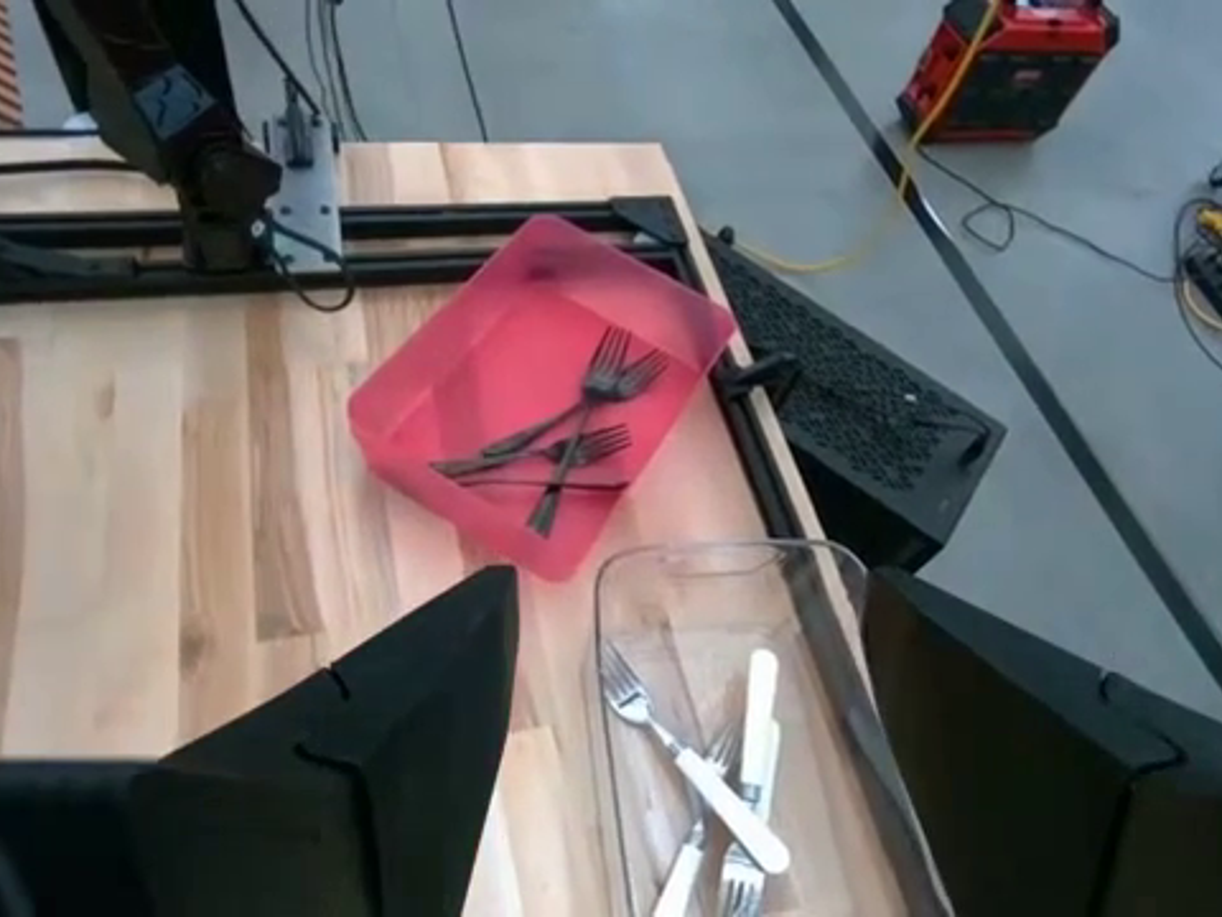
Give your best guess for how wide the red bin near x=553, y=383 is.
19.0 cm.
